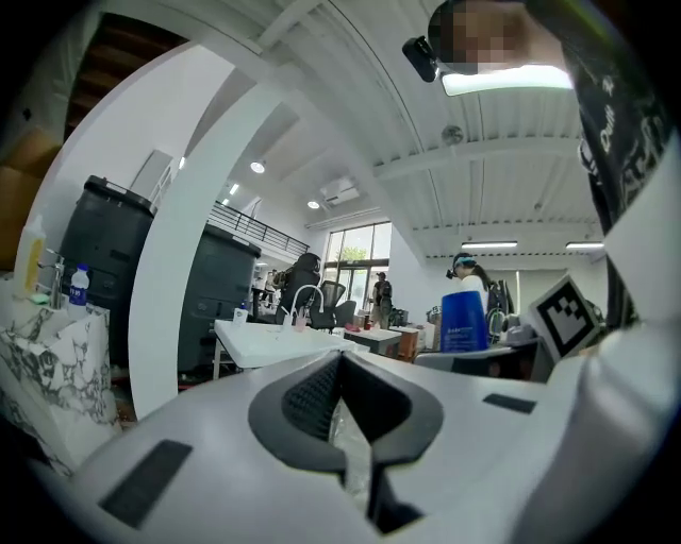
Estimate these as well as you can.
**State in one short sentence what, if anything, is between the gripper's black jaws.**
A clear, shiny plastic-like item is between the jaws.

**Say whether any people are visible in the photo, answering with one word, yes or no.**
Yes

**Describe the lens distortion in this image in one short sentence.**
The image has strong fisheye distortion with dark, rounded corners.

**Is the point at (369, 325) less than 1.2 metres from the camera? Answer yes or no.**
no

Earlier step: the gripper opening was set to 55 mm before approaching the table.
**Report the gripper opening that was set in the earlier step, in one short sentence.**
The gripper opening was set to 55 mm.

